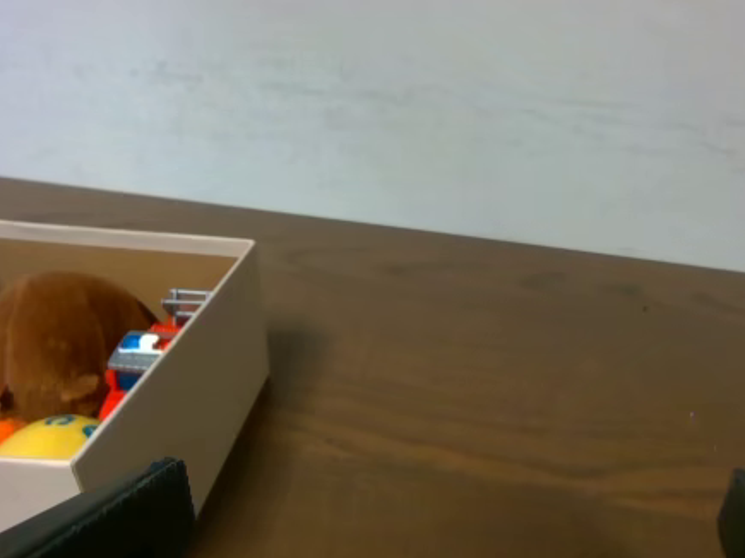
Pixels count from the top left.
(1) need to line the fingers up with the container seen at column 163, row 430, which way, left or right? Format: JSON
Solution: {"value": "left"}
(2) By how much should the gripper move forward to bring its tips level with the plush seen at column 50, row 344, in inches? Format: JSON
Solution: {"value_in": 6.8}
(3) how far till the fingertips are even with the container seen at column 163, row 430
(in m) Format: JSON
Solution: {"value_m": 0.119}
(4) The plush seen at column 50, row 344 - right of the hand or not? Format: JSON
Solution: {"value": false}
